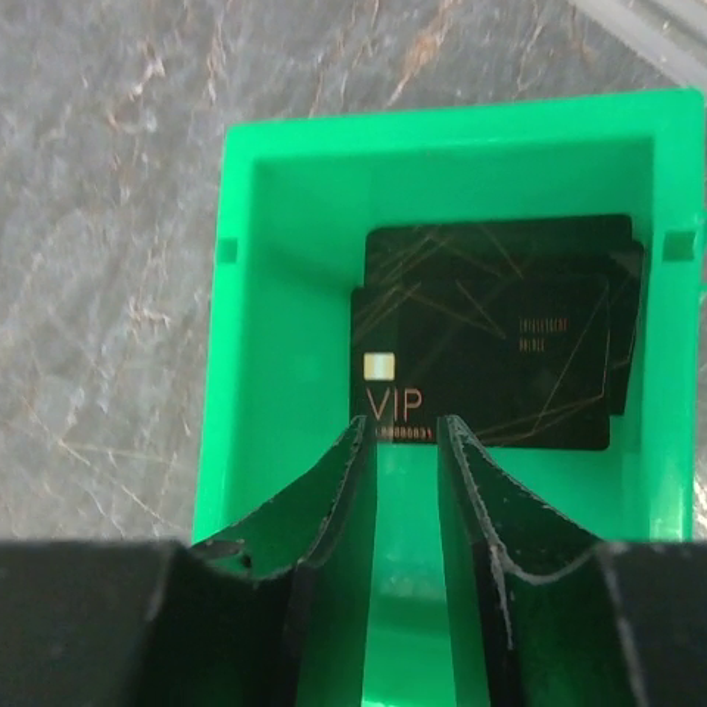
What forward advance puts the fingertips level with the green bin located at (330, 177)? A rough figure will do. Write numbers in words. -> sixty-nine millimetres
how far left or right do the fingers have to go to be in line with the green bin
A rough figure will do. Write numbers in words. -> left by twenty-two millimetres
I'm aiming for the credit card located at (477, 349): left or right from here? -> right
Give the along-axis distance from the fingertip plane to the credit card located at (477, 349). A rough figure will do. Write numbers in words. -> fifty-one millimetres
